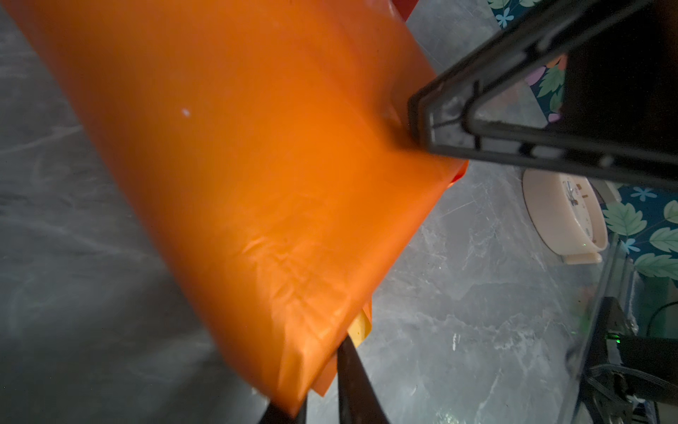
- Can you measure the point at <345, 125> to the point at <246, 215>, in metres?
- ~0.044 metres
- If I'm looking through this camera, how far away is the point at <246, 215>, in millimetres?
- ~56 millimetres
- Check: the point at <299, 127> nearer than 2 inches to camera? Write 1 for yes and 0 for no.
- 0
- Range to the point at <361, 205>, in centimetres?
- ~7.5 centimetres
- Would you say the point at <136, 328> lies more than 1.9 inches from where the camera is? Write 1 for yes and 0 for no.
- 1
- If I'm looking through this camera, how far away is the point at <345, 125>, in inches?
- ~3.1 inches
